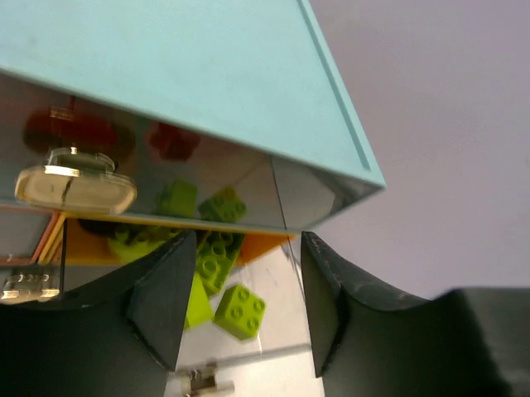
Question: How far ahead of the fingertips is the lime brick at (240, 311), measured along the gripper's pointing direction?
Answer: 0.9 cm

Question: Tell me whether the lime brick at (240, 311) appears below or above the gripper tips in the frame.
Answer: below

